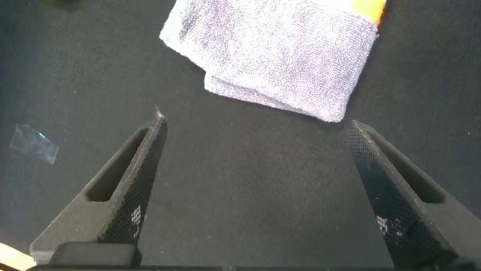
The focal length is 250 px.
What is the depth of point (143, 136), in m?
0.109
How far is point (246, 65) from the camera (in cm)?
21.1
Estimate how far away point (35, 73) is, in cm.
28.3
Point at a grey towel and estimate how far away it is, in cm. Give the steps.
Position in the image: (279, 51)
Edges: (166, 21), (361, 69)
Size in the image = √((361 − 166)² + (69 − 21)²) = 201 px
Physical size ≈ 16.9 cm
Distance from the camera = focal length × physical size ÷ size in the image = 250 × 16.9 ÷ 201 = 21.0 cm
